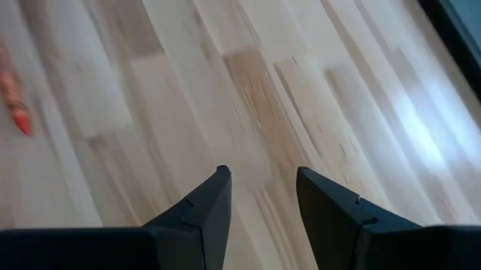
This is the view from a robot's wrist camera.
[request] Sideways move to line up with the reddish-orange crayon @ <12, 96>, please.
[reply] Left: 16.9 cm.
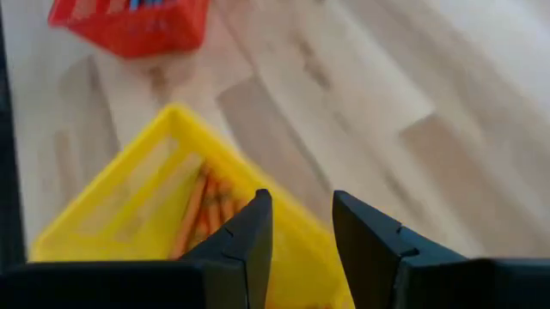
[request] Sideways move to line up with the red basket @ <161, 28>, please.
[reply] Left: 10.5 cm.
